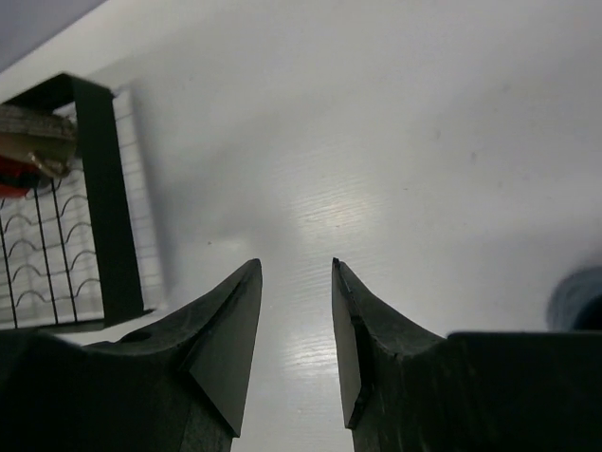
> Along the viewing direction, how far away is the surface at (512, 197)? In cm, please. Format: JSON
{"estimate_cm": 29.9}
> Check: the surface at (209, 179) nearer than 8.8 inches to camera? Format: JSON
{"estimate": false}
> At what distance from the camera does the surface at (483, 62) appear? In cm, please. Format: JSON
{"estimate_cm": 30.3}
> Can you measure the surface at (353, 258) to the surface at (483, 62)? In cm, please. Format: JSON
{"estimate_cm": 20.2}
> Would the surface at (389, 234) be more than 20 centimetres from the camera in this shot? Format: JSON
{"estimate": true}
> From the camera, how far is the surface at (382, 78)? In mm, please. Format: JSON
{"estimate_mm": 336}
